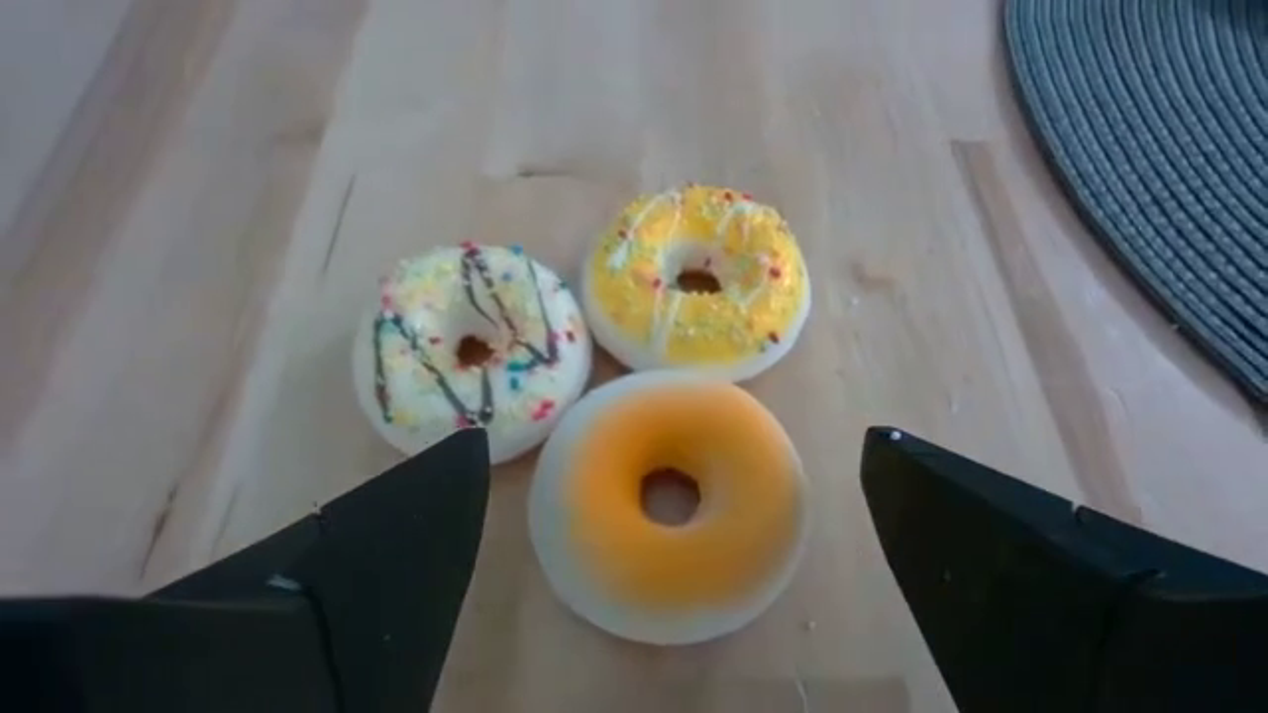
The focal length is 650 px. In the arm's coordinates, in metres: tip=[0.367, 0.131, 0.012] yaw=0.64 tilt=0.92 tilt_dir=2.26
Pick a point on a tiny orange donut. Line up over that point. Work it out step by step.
Tiny orange donut: at (666, 583)
Where the gripper would land: (691, 479)
Gap right in the image ~ -0.005 m
Gap up in the image ~ -0.019 m
Image right, in the arm's axes = (cos(yaw), sin(yaw)) = (cos(0.64), sin(0.64)) = (0.802, 0.597)
Image up, in the arm's axes = (-sin(yaw), cos(yaw)) = (-0.597, 0.802)
Move = gap right * image right + gap up * image up = -0.005 * (0.802, 0.597) + (-0.019) * (-0.597, 0.802) = (0.007, -0.018) m
Goal = tip + move = (0.367, 0.131) + (0.007, -0.018) = (0.374, 0.113) m
Length of the move = sqrt(0.007**2 + (-0.018)**2) = 0.019 m
Already lined up (within 0.02 m)? 0.019 < 0.02, so yes
